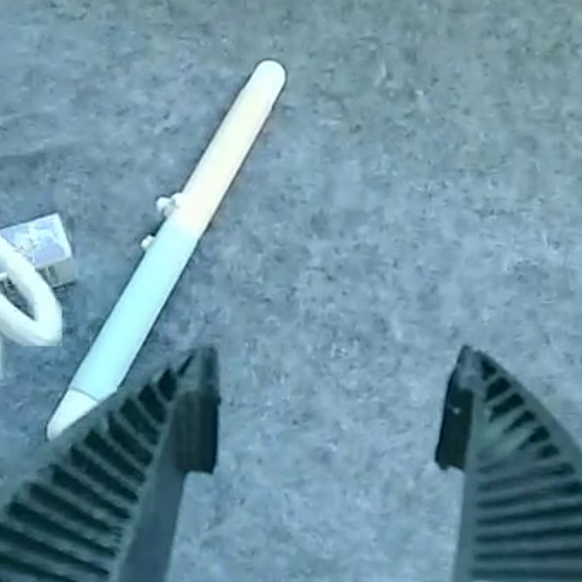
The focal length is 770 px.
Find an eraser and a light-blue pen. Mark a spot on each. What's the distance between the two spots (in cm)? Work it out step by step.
Eraser: pixel (38, 240), depth ≈ 22.4 cm
Light-blue pen: pixel (171, 247), depth ≈ 23.2 cm
Difference in the image plane ≈ 3.7 cm
Depth difference = 23.2 − 22.4 = 0.8 cm
Total distance = √(difference in the image plane² + depth difference²) = √(3.7² + 0.8²) = 3.8 cm
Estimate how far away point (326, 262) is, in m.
0.241
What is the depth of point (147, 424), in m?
0.108
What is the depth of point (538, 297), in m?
0.241
